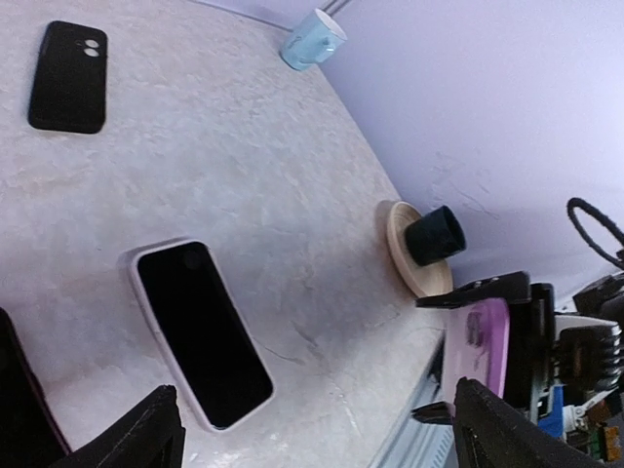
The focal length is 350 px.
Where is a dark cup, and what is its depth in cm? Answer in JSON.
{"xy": [434, 238], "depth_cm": 56.0}
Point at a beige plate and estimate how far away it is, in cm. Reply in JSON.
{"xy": [432, 280], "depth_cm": 61.0}
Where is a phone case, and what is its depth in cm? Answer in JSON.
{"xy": [152, 322], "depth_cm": 22.7}
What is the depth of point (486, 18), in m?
0.56
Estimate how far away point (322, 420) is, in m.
0.30
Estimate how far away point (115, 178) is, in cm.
25.9
